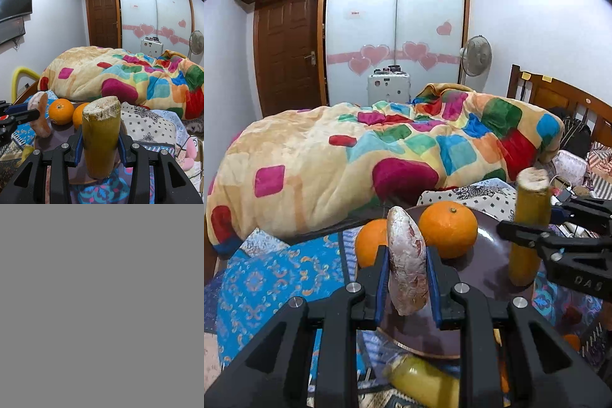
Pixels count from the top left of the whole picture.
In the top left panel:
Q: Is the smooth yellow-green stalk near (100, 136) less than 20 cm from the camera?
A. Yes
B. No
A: A.
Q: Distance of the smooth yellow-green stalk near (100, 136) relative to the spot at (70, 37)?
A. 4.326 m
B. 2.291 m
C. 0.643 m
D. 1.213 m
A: B.
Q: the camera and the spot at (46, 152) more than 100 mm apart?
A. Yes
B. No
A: B.
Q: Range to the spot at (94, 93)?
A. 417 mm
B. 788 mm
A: A.
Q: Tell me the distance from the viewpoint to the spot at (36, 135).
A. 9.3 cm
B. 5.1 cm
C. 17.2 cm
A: C.
